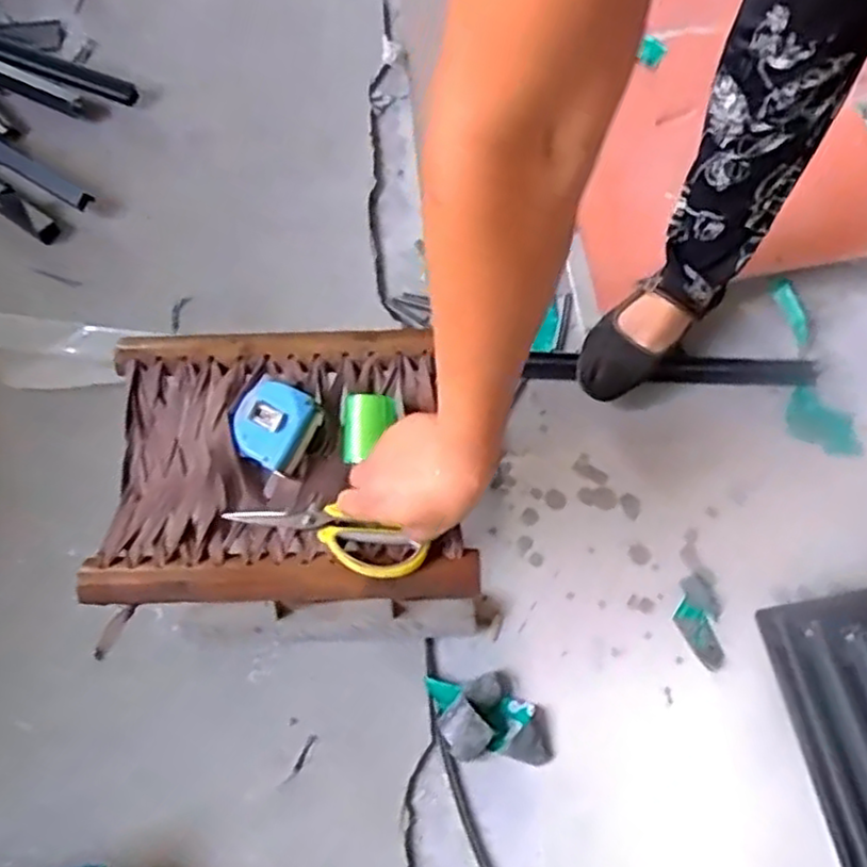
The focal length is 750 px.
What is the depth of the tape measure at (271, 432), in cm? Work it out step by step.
Edge pixels: (294, 386), (253, 461)
Physical span ≈ 7.2 cm
Span in the image = √((294 − 253)² + (461 − 386)²) = 85 px
Distance from the camera = focal length × physical span ÷ span in the image = 750 × 7.2 ÷ 85 = 63.5 cm
